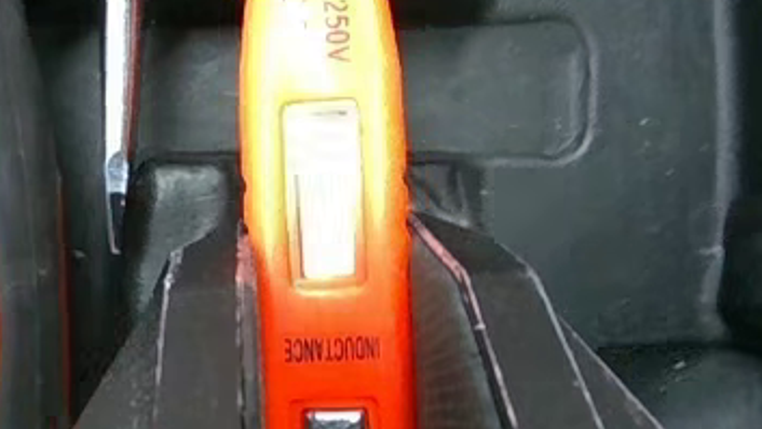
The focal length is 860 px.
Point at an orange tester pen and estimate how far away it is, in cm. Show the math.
Pixel: (322, 18)
Edges: (240, 174), (406, 165)
Span in the image = sqrt((406 - 240)^2 + (174 - 165)^2) = 166 px
Physical span: about 1.8 cm
Depth = focal length * physical span / span in the image = 860 * 1.8 / 166 = 9.3 cm
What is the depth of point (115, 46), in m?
0.106
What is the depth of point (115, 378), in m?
0.069
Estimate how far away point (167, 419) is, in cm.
6.4
